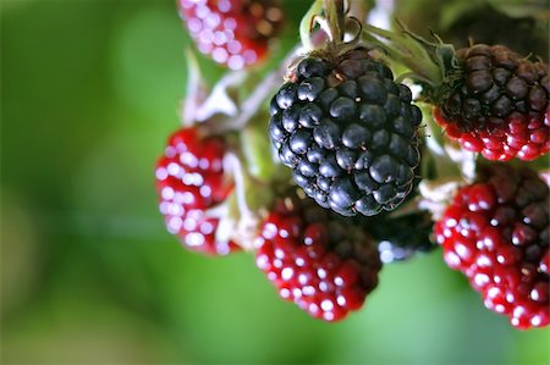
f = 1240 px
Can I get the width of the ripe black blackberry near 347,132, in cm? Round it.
About 2 cm
